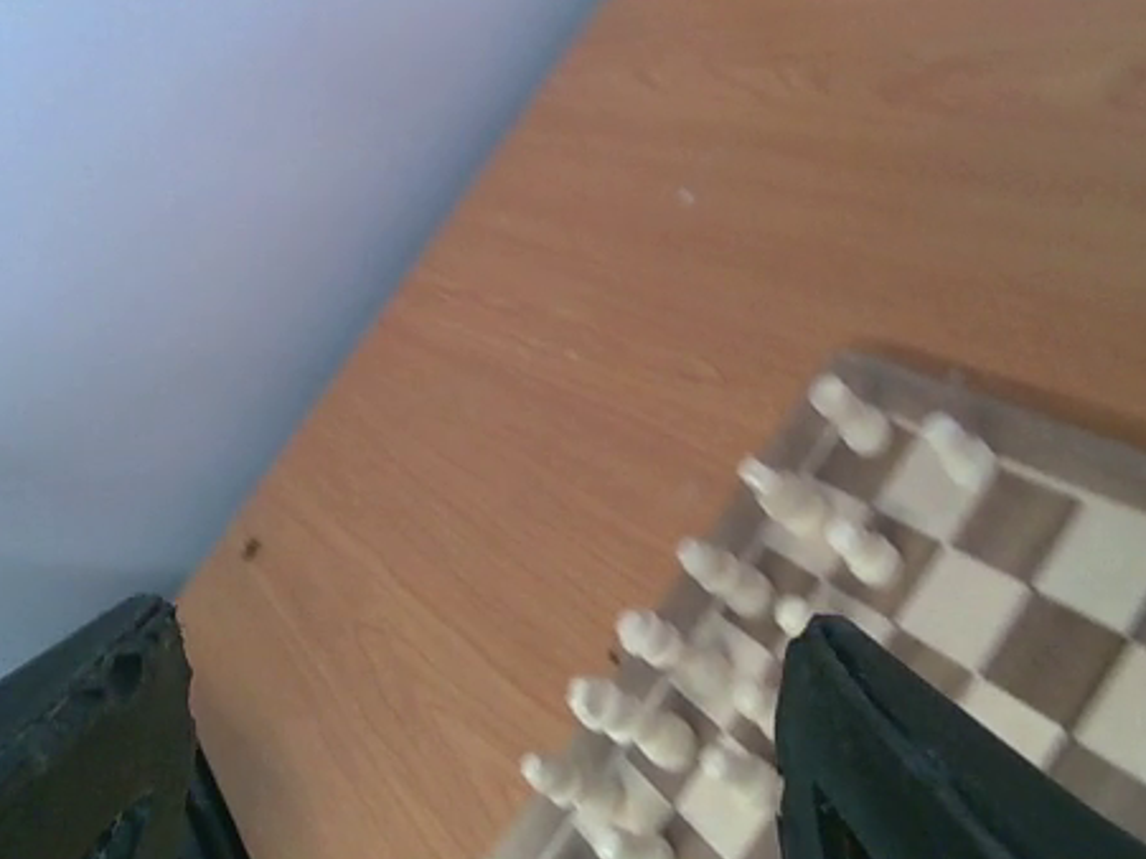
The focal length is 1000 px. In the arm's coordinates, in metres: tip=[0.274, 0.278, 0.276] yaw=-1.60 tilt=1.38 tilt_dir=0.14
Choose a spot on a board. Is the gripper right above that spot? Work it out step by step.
Board: pixel (1086, 593)
Spot straight below the gripper: below the picture
Error right in the picture ≈ 0.021 m
Error up in the picture ≈ 0.107 m
Picture right, in the arm's axes = (cos(yaw), sin(yaw)) = (cos(-1.60), sin(-1.60)) = (-0.029, -1.000)
Picture up, in the arm's axes = (-sin(yaw), cos(yaw)) = (1.000, -0.029)
Move = error right × picture right + error up × picture up = 0.021 × (-0.029, -1.000) + 0.107 × (1.000, -0.029) = (0.106, -0.024) m
New position = tip + move = (0.274, 0.278) + (0.106, -0.024) = (0.380, 0.254) m
Length of the move = √(0.106² + (-0.024)²) = 0.109 m
Lined up (within 0.02 m)? 0.109 ≥ 0.02, so no
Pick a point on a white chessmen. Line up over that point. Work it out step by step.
White chessmen: pixel (862, 425)
Spot straight below the gripper: below the picture
Error right in the picture ≈ -0.019 m
Error up in the picture ≈ 0.186 m
Picture right, in the arm's axes = (cos(yaw), sin(yaw)) = (cos(-1.60), sin(-1.60)) = (-0.029, -1.000)
Picture up, in the arm's axes = (-sin(yaw), cos(yaw)) = (1.000, -0.029)
Move = error right × picture right + error up × picture up = -0.019 × (-0.029, -1.000) + 0.186 × (1.000, -0.029) = (0.187, 0.014) m
New position = tip + move = (0.274, 0.278) + (0.187, 0.014) = (0.461, 0.292) m
Length of the move = √(0.187² + 0.014²) = 0.188 m
Lined up before moving (within 0.02 m)? 0.188 ≥ 0.02, so no
